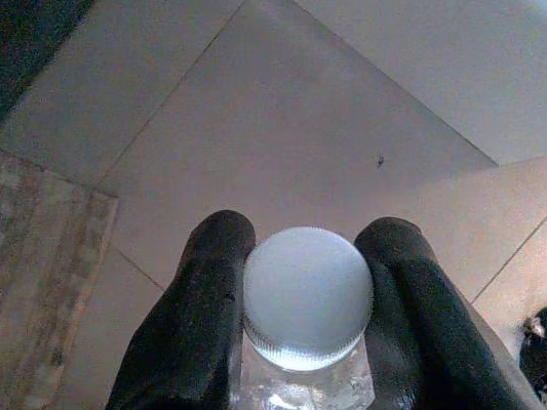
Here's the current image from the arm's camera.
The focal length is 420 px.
(1) Report the depth value at the tiled floor located at (249, 150).
A) 69.8 centimeters B) 37.7 centimeters
Solution: A
(2) Can you tell me whether the surface at (534, 29) or the round white lid located at (307, 296) is closer to the camera?
A) the surface at (534, 29) B) the round white lid located at (307, 296)
Solution: B
(3) What's the distance to the surface at (344, 109) from the camera position?
A) 68.4 centimeters B) 35.6 centimeters
Solution: A
